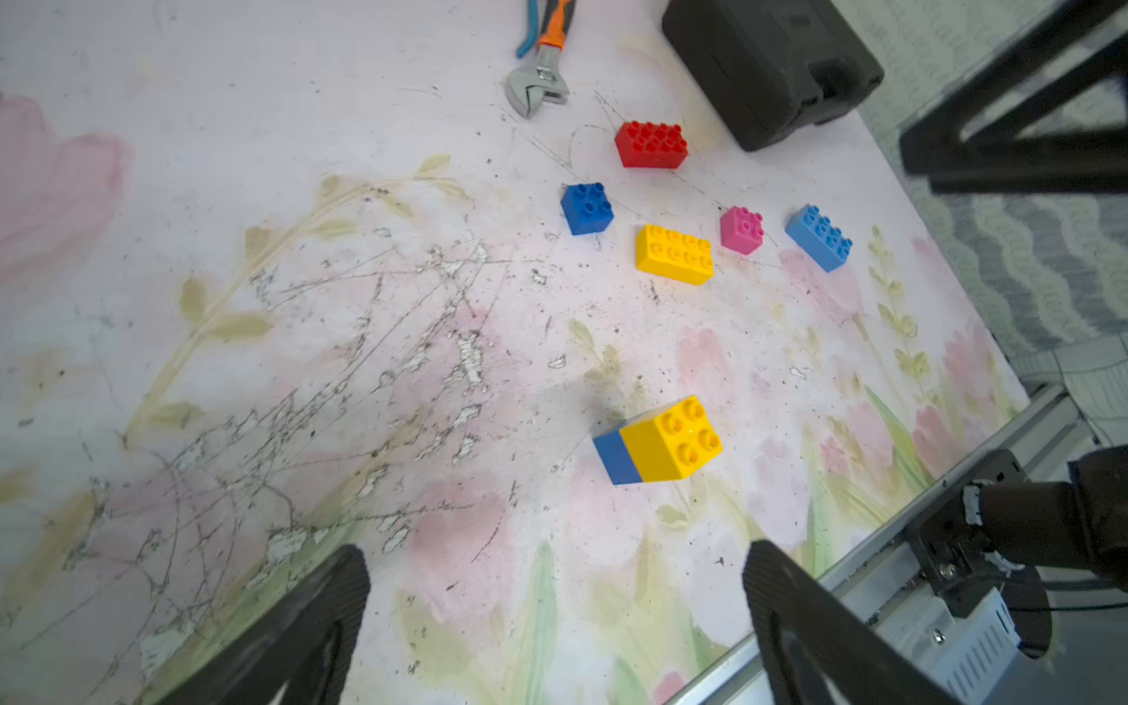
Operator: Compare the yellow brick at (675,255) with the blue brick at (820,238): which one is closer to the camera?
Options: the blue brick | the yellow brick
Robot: the yellow brick
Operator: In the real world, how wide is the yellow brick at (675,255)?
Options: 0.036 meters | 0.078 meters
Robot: 0.036 meters
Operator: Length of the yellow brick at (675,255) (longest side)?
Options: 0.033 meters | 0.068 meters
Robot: 0.068 meters
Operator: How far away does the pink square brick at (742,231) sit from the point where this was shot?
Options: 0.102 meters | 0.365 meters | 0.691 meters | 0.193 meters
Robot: 0.365 meters
